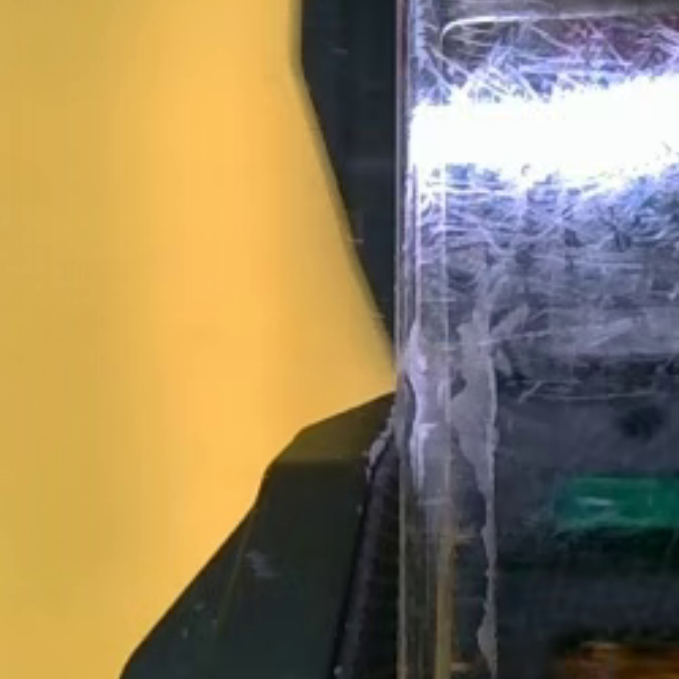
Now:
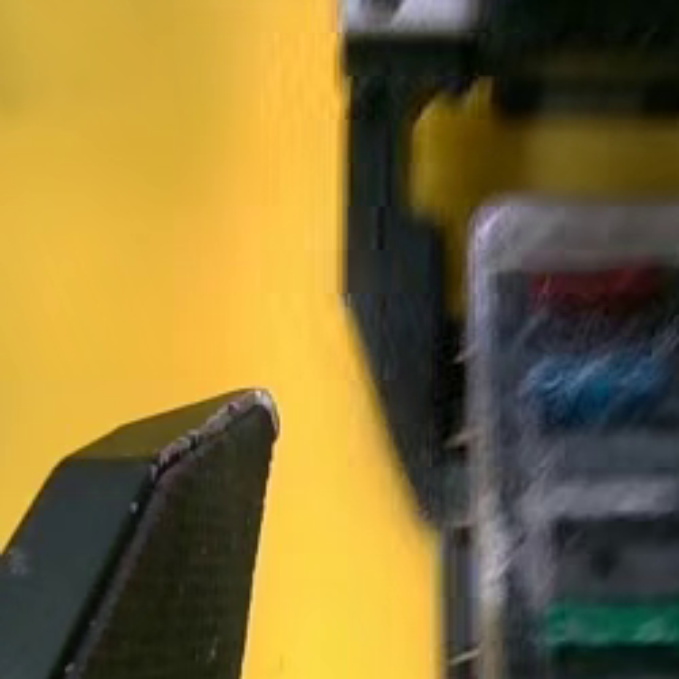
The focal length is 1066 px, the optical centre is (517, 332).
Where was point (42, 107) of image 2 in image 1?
out of view
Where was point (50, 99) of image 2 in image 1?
out of view
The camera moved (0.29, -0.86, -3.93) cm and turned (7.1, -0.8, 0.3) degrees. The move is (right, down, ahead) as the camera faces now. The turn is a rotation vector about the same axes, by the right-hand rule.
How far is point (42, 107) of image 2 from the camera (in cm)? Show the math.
Same point in image 1: out of view, so can't triangulate
Depth ≈ 20.5 cm
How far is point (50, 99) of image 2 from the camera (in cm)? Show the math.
Same point in image 1: out of view, so can't triangulate
Depth ≈ 20.6 cm
